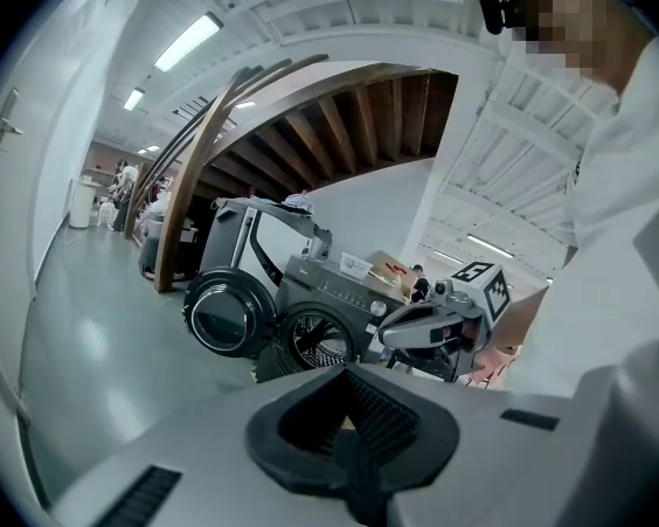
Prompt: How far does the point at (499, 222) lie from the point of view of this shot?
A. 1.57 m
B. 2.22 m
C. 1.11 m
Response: B.

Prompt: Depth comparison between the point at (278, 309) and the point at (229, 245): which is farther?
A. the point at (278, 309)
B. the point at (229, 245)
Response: B.

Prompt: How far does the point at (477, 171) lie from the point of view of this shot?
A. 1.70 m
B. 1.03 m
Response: A.

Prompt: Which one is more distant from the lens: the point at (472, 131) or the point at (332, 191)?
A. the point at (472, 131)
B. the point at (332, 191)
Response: B.

